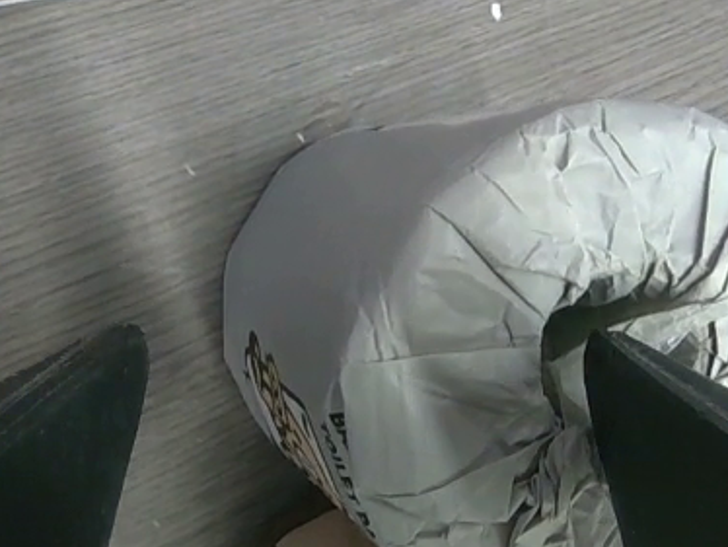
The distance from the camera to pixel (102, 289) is 21.1cm.
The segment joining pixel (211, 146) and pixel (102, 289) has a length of 5.0cm.
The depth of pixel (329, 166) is 18.4cm.
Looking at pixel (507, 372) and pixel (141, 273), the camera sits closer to pixel (507, 372).
